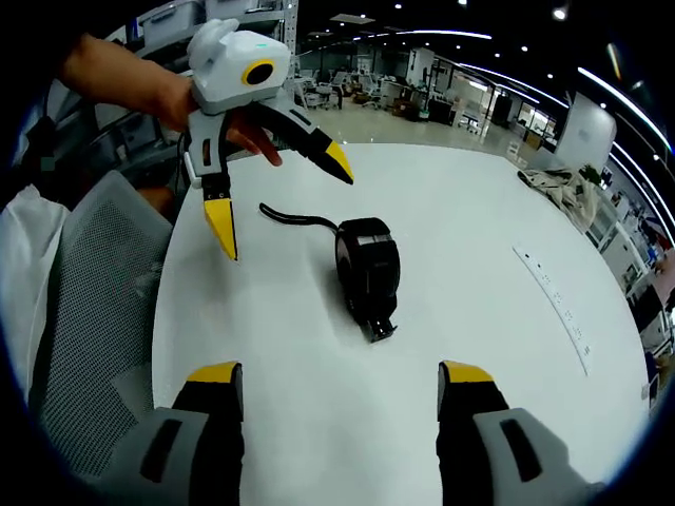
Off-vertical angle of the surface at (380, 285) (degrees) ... 24
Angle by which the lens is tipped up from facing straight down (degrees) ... 42
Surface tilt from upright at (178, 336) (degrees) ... 90
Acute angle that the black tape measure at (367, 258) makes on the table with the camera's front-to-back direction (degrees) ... 40
